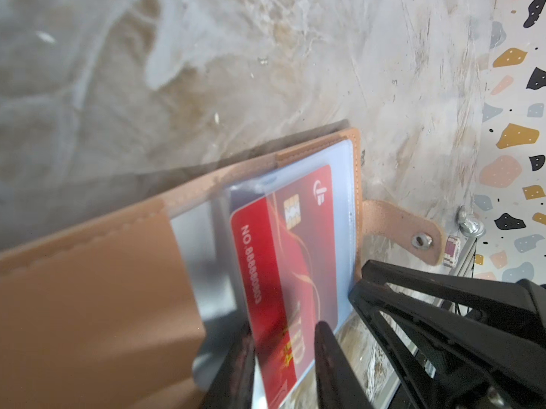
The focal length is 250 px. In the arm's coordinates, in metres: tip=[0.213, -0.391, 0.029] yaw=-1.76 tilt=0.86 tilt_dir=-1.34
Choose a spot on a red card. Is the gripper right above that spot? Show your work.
Red card: at (283, 227)
Spot straight below the gripper: (281, 333)
Offset right in the image: about -0.001 m
Offset up in the image: about 0.039 m
Image right, in the arm's axes = (cos(yaw), sin(yaw)) = (cos(-1.76), sin(-1.76)) = (-0.188, -0.982)
Image up, in the arm's axes = (-sin(yaw), cos(yaw)) = (0.982, -0.188)
Move = offset right * image right + offset up * image up = -0.001 * (-0.188, -0.982) + 0.039 * (0.982, -0.188) = (0.038, -0.006) m
Goal = tip + move = (0.213, -0.391) + (0.038, -0.006) = (0.251, -0.397) m
Distance to move = sqrt(0.038^2 + (-0.006)^2) = 0.038 m
Lined up (within 0.02 m)? 0.038 >= 0.02, so no
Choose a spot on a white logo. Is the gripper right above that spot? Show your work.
White logo: at (320, 191)
Spot straight below the gripper: (281, 333)
Offset right in the image: about 0.020 m
Offset up in the image: about 0.050 m
Image right, in the arm's axes = (cos(yaw), sin(yaw)) = (cos(-1.76), sin(-1.76)) = (-0.188, -0.982)
Image up, in the arm's axes = (-sin(yaw), cos(yaw)) = (0.982, -0.188)
Move = offset right * image right + offset up * image up = 0.020 * (-0.188, -0.982) + 0.050 * (0.982, -0.188) = (0.045, -0.029) m
Goal = tip + move = (0.213, -0.391) + (0.045, -0.029) = (0.258, -0.420) m
Distance to move = sqrt(0.045^2 + (-0.029)^2) = 0.054 m
Lined up (within 0.02 m)? 0.054 >= 0.02, so no
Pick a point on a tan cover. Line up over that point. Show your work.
Tan cover: at (38, 328)
Spot straight below the gripper: (281, 333)
Offset right in the image: about -0.063 m
Offset up in the image: about 0.033 m
Image right, in the arm's axes = (cos(yaw), sin(yaw)) = (cos(-1.76), sin(-1.76)) = (-0.188, -0.982)
Image up, in the arm's axes = (-sin(yaw), cos(yaw)) = (0.982, -0.188)
Move = offset right * image right + offset up * image up = -0.063 * (-0.188, -0.982) + 0.033 * (0.982, -0.188) = (0.044, 0.056) m
Goal = tip + move = (0.213, -0.391) + (0.044, 0.056) = (0.257, -0.335) m
Distance to move = sqrt(0.044^2 + 0.056^2) = 0.071 m
Lined up already (within 0.02 m)? 0.071 >= 0.02, so no
